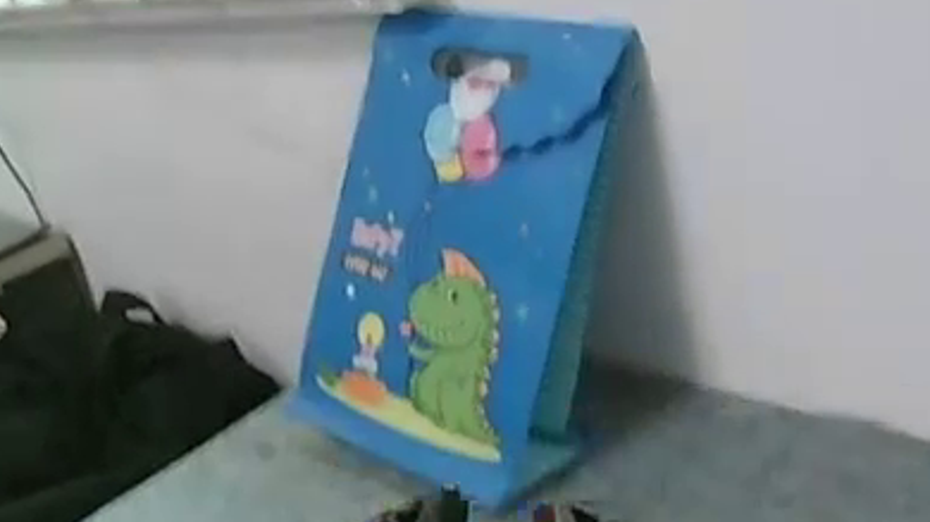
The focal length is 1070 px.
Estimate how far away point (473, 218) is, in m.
0.578
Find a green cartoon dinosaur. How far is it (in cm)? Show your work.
Pixel: (451, 358)
Edges: (453, 251), (453, 432)
Span in pixels = 432 - 251 = 181 px
Real span ≈ 9.8 cm
Depth = focal length · real span / span in pixels = 1070 · 9.8 / 181 = 57.9 cm
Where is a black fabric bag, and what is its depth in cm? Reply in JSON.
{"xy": [56, 427], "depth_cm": 92.8}
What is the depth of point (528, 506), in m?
0.554
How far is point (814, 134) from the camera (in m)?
0.500
